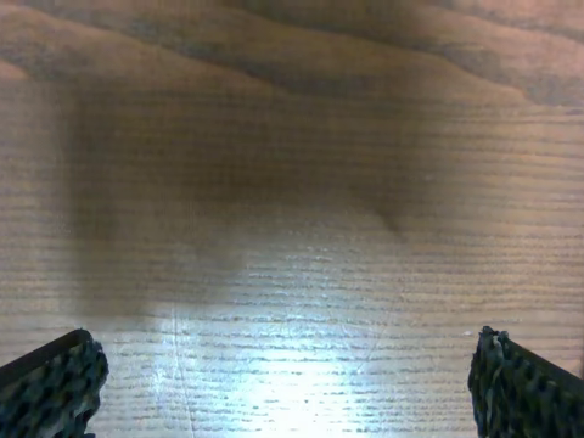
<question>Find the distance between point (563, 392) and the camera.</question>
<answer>69 mm</answer>
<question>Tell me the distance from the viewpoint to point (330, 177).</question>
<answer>133 mm</answer>
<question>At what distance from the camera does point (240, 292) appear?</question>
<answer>136 mm</answer>
